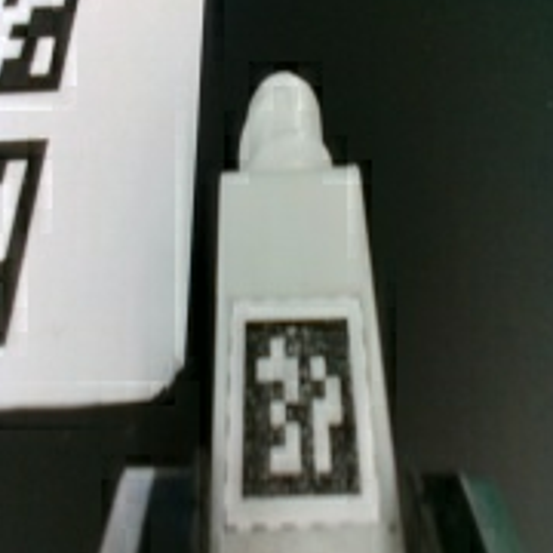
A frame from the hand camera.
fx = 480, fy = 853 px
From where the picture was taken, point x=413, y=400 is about 13 centimeters away.
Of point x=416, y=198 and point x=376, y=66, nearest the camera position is point x=416, y=198.
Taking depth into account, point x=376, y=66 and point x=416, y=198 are 4 centimeters apart.
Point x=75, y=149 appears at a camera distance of 16 centimeters.
